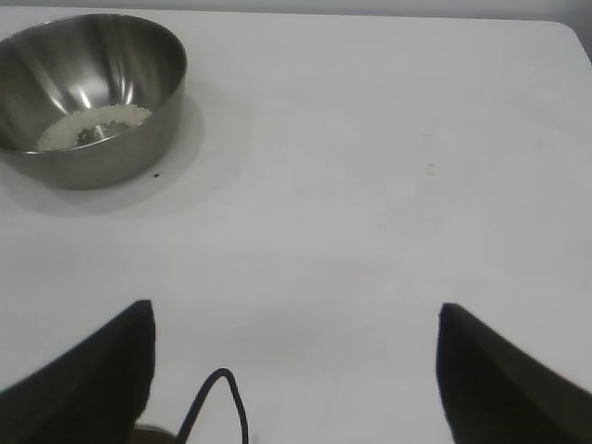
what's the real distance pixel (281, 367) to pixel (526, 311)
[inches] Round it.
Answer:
7 in
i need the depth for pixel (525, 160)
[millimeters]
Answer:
437 mm
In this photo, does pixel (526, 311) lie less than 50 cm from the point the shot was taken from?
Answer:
yes
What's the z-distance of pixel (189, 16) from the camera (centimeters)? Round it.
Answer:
61 cm
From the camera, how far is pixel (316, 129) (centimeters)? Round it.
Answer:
47 cm
